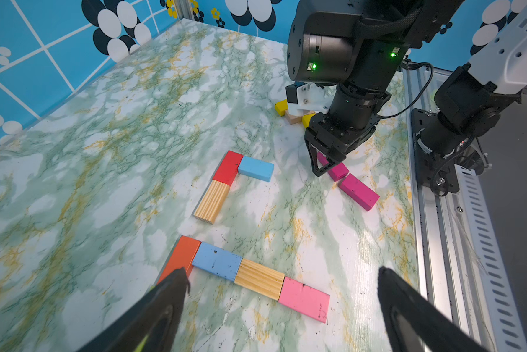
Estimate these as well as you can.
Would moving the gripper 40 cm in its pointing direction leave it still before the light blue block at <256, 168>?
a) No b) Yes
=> a) No
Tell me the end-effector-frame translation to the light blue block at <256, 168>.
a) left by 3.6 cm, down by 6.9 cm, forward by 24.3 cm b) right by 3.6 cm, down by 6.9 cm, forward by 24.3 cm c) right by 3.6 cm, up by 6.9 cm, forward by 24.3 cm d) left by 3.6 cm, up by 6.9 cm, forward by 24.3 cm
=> a) left by 3.6 cm, down by 6.9 cm, forward by 24.3 cm
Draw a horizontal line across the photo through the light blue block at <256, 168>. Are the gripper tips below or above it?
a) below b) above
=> a) below
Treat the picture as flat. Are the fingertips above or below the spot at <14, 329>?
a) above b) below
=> a) above
